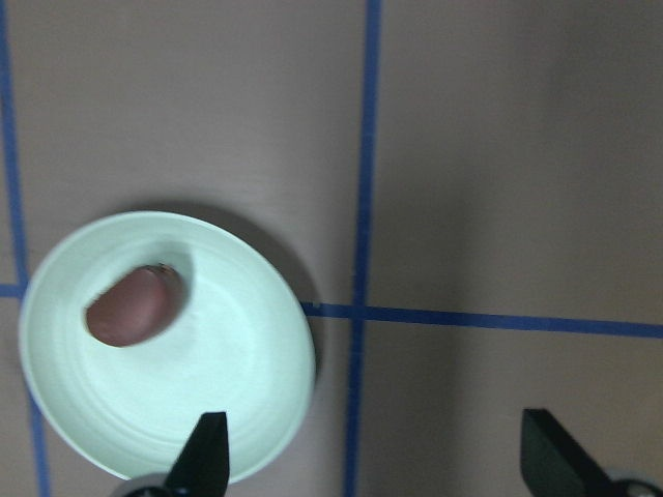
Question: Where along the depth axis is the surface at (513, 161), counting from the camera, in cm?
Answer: 31.8 cm

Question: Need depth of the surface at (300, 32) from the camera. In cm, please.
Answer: 30.7 cm

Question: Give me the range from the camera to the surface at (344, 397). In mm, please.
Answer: 355 mm

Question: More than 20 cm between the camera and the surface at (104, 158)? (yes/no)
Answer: Yes

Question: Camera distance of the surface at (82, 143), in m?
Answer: 0.325 m

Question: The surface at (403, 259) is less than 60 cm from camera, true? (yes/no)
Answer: Yes

